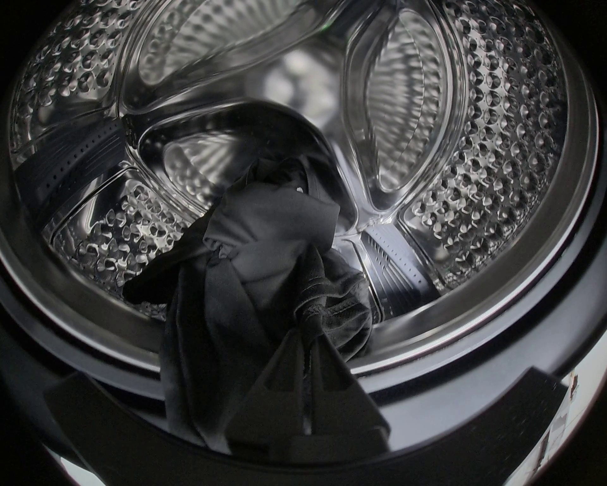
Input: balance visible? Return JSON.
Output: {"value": false}
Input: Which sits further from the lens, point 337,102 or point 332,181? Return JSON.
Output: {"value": "point 332,181"}
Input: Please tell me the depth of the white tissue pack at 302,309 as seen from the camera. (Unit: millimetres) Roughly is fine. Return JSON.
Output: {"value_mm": null}
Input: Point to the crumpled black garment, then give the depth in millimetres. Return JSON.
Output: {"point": [254, 266], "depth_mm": 130}
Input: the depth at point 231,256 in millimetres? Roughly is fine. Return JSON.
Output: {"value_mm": 133}
